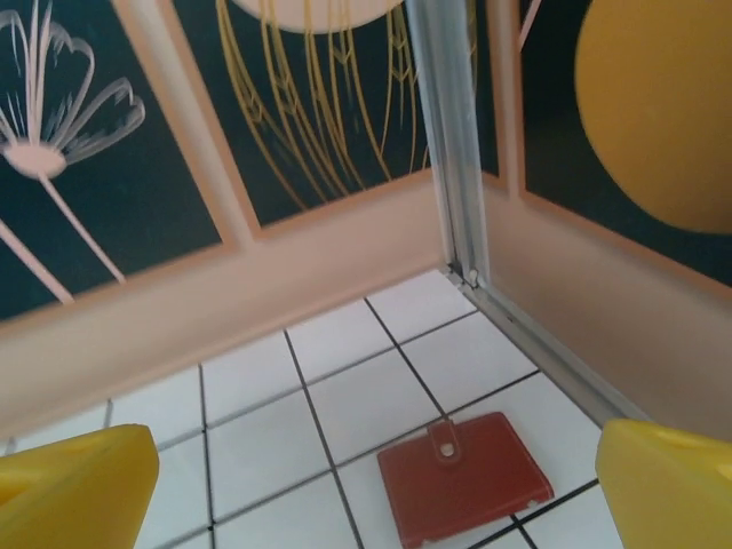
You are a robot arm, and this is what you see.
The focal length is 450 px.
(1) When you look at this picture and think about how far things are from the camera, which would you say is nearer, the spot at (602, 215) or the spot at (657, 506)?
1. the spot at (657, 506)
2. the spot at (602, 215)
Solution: 1
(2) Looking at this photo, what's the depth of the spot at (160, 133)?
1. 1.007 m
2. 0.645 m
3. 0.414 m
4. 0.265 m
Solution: 3
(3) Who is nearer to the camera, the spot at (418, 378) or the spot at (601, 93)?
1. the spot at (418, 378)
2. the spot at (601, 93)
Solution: 2
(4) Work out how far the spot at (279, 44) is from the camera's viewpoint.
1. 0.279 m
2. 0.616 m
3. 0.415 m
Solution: 3
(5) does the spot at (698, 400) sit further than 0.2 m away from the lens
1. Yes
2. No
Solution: 1
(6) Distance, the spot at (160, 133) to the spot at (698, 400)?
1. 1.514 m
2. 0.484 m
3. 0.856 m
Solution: 2
